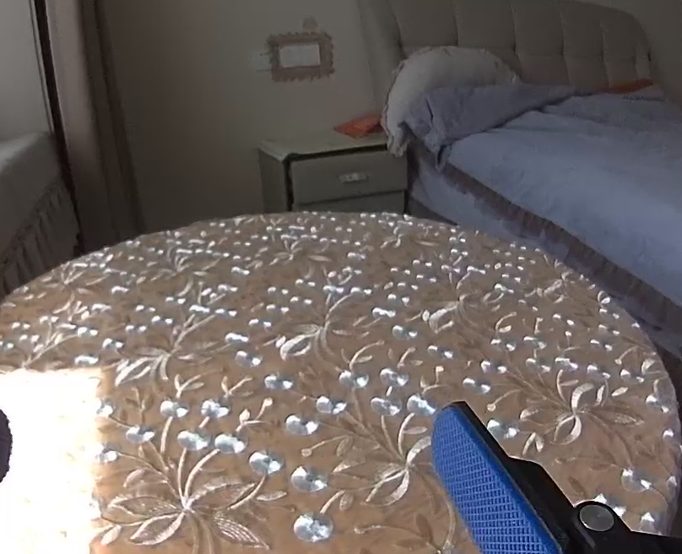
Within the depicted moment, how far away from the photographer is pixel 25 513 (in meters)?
0.281

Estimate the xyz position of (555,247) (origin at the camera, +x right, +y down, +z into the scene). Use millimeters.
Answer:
(558, -71, 1261)

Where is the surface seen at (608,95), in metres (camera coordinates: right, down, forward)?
(1.393, -0.870, 2.258)

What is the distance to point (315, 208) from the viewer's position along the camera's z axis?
5.929 feet

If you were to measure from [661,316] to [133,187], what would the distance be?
1.810 metres

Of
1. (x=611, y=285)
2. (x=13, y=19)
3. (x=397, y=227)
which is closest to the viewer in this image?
(x=397, y=227)

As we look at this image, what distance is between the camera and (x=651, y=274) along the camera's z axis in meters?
0.979

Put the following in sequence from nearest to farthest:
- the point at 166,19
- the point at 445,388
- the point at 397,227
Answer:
the point at 445,388 → the point at 397,227 → the point at 166,19

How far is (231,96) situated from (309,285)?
1.560 metres

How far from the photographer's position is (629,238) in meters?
1.038

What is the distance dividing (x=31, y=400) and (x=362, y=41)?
6.626ft

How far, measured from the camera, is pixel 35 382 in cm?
42.1

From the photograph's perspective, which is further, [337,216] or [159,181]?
[159,181]

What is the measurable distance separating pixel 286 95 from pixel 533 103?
98.6cm

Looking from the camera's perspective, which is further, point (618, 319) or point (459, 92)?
point (459, 92)

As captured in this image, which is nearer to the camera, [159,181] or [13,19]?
[13,19]

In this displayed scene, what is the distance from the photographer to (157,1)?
5.517ft

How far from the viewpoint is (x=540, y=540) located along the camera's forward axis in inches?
2.92

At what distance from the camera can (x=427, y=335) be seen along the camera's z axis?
0.501 metres

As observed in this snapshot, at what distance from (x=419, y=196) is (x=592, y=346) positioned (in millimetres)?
1453

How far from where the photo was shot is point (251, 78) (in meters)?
1.944

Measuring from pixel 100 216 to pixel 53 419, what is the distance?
1.264 metres

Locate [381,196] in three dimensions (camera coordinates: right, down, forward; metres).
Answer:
(0.151, -0.290, 1.886)
